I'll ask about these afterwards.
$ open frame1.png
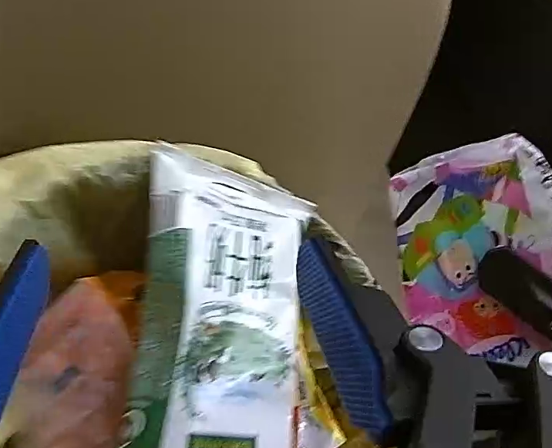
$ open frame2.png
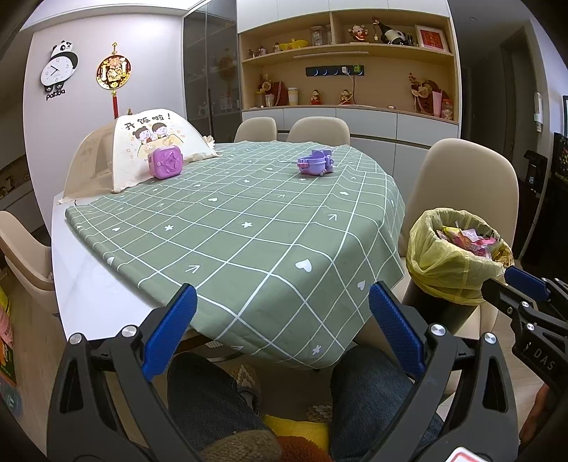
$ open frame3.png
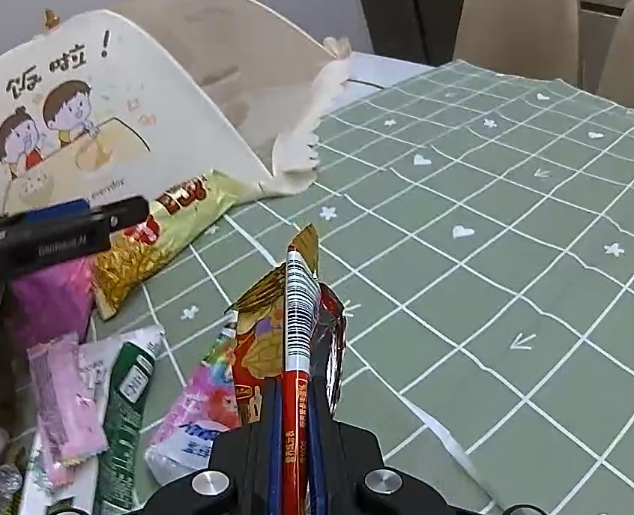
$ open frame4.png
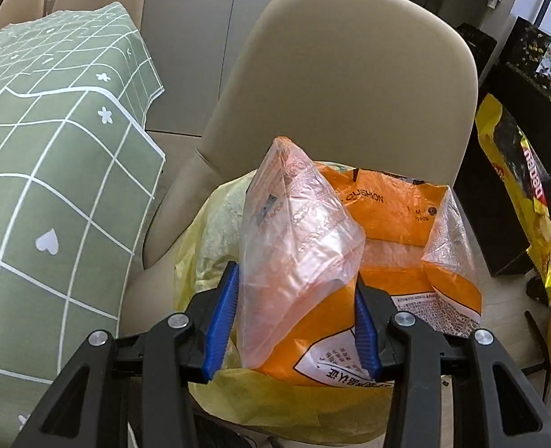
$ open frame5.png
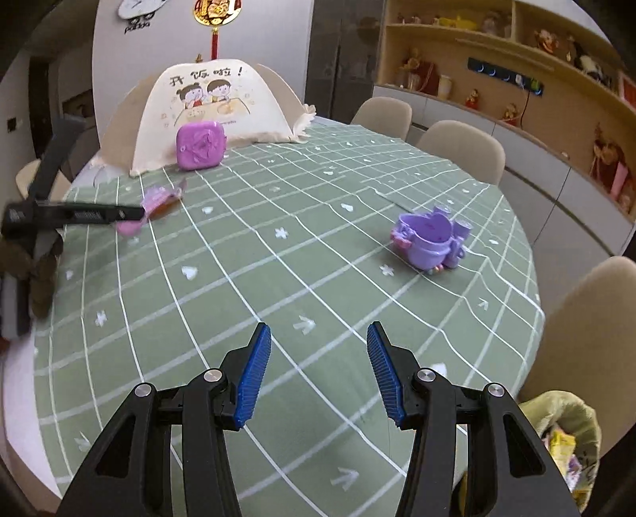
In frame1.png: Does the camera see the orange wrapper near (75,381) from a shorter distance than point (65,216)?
yes
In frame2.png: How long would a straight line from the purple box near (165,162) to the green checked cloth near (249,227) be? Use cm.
approximately 37.9 cm
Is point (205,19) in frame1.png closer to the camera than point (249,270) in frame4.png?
no
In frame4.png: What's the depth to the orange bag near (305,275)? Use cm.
approximately 9.5 cm
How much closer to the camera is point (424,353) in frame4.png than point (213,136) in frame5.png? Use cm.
27.6 cm
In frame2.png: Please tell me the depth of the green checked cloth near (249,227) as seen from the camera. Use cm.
approximately 26.5 cm
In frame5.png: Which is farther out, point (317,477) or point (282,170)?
point (282,170)
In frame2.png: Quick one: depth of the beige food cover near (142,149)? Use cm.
approximately 53.8 cm
